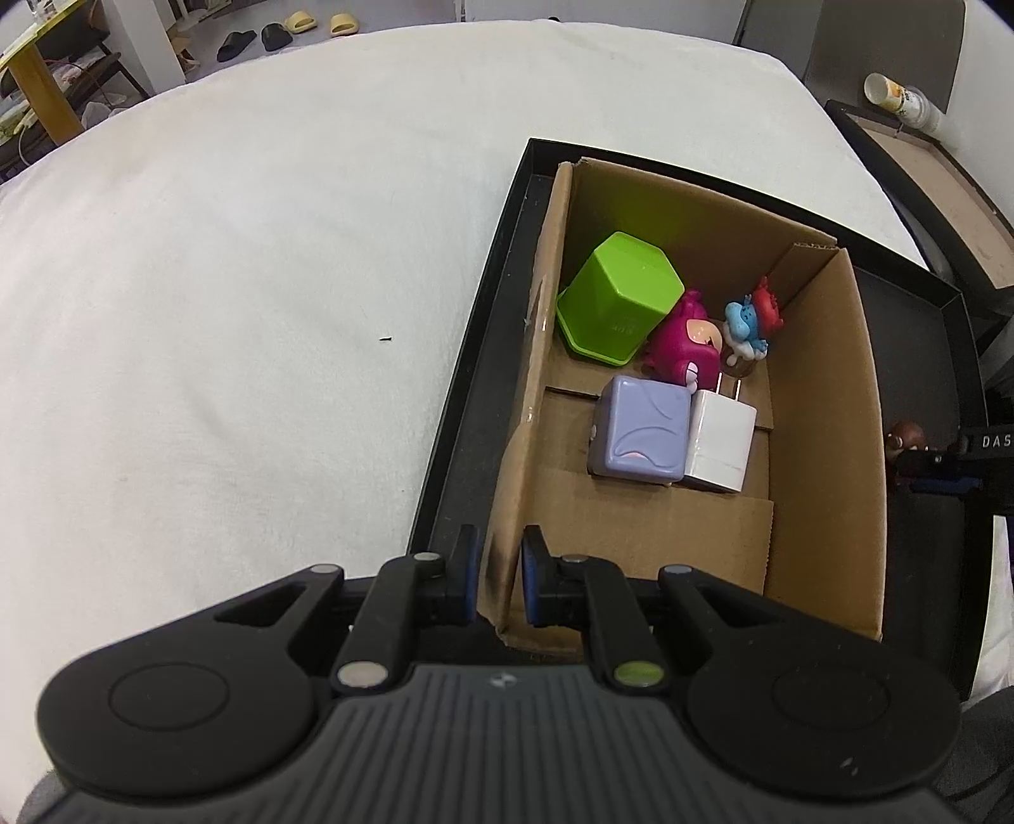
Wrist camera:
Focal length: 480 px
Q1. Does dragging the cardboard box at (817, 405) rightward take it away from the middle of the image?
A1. Yes

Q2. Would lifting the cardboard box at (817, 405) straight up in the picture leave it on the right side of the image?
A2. Yes

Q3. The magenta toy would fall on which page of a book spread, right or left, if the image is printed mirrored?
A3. Left

